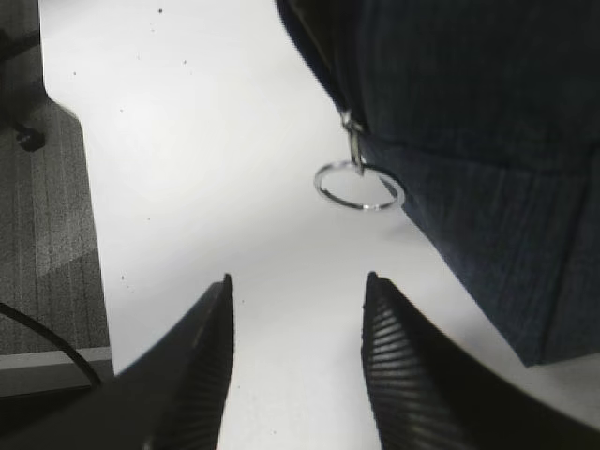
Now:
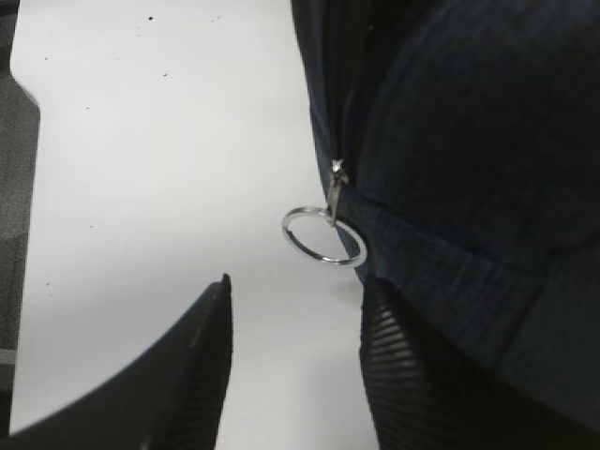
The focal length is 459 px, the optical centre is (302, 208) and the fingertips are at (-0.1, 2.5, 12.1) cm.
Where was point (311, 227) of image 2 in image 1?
[342, 181]
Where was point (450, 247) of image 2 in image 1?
[481, 168]
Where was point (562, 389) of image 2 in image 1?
out of view
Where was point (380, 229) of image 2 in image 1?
[407, 166]
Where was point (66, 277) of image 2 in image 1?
[137, 268]
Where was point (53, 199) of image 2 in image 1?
[112, 202]
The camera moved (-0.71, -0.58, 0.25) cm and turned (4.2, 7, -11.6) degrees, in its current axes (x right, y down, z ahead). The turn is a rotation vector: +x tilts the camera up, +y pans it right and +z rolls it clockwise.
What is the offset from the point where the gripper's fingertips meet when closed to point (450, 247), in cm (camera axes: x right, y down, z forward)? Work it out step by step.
In image 1: (481, 168)
Lens distortion: small
Without the rotation = (481, 168) rotated by (-4.2, -7, 11.6) degrees = (420, 232)
Parallax in x = 420 - 450 = -30 px
Pixels from centre = 420 - 302 = 118 px
Depth = (focal length * move right - pixels from centre * move ahead) / parallax = (459 * (-0.71) - 118 * 0.25) / (-30) = (-325.89 - 29.5) / (-30) = -355.39 / (-30) = 11.8 cm
Right of the camera = (x - centre x) * depth / focal length = (450 - 302) * 11.8 / 459 = 3.8 cm
Down from the camera = (y - centre y) * depth / focal length = (247 - 208) * 11.8 / 459 = 1.0 cm
Offset = (right, down, depth) - fingertips = (3.8, 1.0, 11.8) - (-0.1, 2.5, 12.1) = (3.9, -1.5, -0.3) cm
Is that point where the fingertips would close? maybe
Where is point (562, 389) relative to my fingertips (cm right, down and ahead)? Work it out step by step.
In image 1: out of view, so can't triangulate
Estimated depth ~ 12.9 cm
Right of the camera = (x - centre x) * depth / focal length = (562 - 302) * 12.9 / 459 = 7.3 cm
Down from the camera = (y - centre y) * depth / focal length = (389 - 208) * 12.9 / 459 = 5.1 cm
Offset = (right, down, depth) - fingertips = (7.3, 5.1, 12.9) - (-0.1, 2.5, 12.1) = (7.4, 2.6, 0.8) cm
Is that point where the fingertips would close? no
